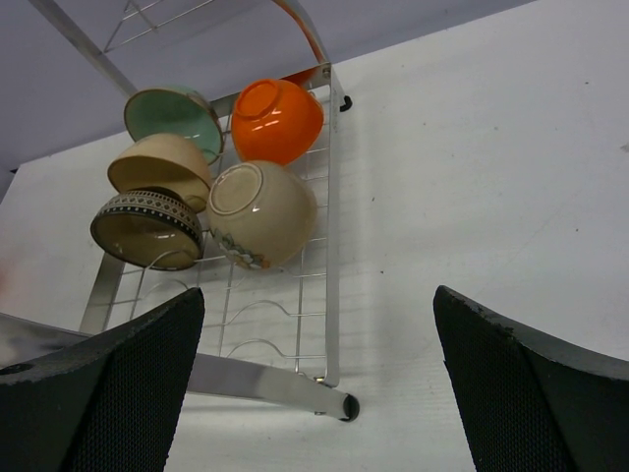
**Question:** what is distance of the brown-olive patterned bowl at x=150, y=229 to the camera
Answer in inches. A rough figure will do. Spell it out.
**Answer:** sixteen inches

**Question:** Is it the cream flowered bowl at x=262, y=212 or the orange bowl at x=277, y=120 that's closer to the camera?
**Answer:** the cream flowered bowl

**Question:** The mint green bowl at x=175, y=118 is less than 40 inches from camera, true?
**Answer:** yes

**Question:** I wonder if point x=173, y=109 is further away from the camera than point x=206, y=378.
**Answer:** yes

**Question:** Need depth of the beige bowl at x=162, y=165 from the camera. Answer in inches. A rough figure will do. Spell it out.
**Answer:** sixteen inches

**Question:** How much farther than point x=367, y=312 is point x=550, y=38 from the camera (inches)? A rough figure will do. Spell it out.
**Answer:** three inches

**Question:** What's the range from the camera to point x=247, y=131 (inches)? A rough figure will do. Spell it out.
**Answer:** seventeen inches

